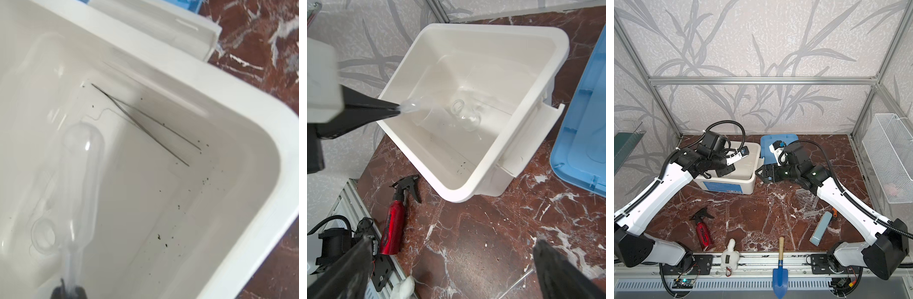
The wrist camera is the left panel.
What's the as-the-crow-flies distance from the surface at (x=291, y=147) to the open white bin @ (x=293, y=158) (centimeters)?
roughly 0.5 centimeters
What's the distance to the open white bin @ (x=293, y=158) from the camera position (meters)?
roughly 0.150 meters
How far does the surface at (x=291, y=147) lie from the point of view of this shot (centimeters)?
roughly 15.0 centimeters
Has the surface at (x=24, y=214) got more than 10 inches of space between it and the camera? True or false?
true
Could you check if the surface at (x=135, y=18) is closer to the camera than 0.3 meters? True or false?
true
